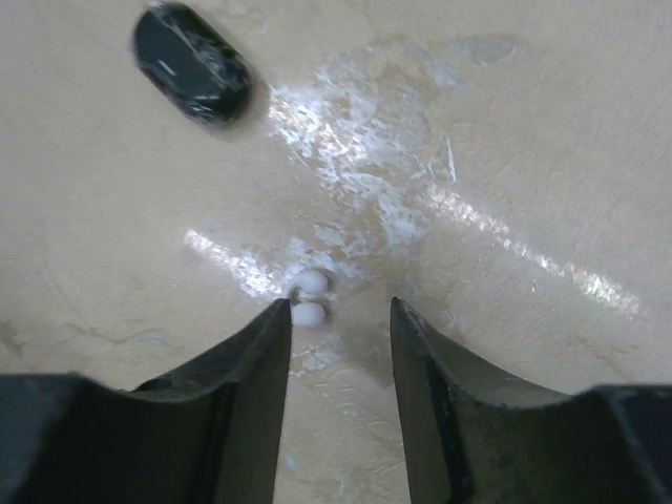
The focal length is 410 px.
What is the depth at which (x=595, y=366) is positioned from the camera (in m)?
0.180

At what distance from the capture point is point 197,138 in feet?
0.704

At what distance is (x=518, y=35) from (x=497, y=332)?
5.26 inches

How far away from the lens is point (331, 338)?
0.204 m

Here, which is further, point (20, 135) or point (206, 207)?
point (20, 135)

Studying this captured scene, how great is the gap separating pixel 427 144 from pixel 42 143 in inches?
8.54

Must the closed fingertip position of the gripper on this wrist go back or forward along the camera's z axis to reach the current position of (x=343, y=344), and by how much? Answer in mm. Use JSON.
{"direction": "forward", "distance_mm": 53}

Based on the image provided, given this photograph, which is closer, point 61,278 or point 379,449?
point 379,449

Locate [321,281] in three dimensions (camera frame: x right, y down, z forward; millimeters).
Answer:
(-11, 12, 203)

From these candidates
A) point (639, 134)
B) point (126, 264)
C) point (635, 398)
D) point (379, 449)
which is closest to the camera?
point (635, 398)

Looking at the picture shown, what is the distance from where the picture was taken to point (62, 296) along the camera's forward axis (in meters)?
0.235

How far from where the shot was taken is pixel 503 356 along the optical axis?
188 millimetres

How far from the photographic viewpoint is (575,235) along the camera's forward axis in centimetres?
18.0

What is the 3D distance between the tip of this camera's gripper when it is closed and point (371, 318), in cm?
5.3

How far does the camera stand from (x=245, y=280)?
0.212m

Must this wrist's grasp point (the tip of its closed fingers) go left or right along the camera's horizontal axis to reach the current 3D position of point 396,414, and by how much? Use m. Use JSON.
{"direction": "right", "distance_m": 0.026}

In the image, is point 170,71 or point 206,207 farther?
point 206,207

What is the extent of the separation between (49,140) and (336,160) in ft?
0.555

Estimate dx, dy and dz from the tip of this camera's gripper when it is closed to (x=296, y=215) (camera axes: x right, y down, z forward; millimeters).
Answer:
(-22, -39, 56)

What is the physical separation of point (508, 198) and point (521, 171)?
0.013m

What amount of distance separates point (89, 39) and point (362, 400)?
0.244m

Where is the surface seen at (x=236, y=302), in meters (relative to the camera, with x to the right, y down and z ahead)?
(-0.055, 0.023, 0.213)

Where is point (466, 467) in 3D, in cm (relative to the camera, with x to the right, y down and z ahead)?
(1.8, 3.1, 6.0)

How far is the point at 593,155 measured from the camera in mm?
177

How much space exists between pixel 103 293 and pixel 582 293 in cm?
24.4

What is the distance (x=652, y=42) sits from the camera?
17.2 cm

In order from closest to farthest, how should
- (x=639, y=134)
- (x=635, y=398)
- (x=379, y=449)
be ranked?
(x=635, y=398) → (x=639, y=134) → (x=379, y=449)
